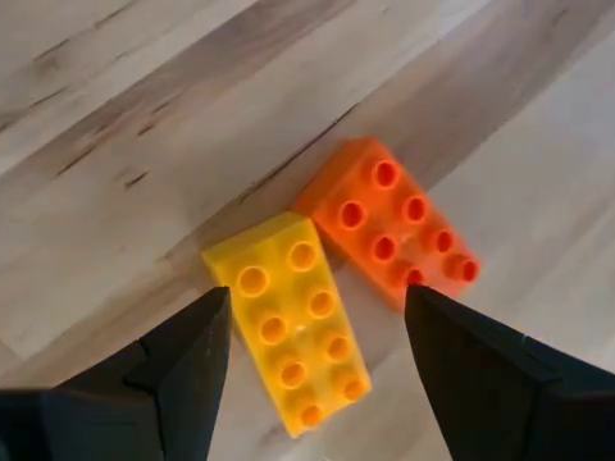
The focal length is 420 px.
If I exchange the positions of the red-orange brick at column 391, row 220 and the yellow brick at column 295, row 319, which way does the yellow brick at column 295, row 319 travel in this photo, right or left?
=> right
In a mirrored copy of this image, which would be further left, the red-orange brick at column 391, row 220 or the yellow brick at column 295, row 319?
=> the red-orange brick
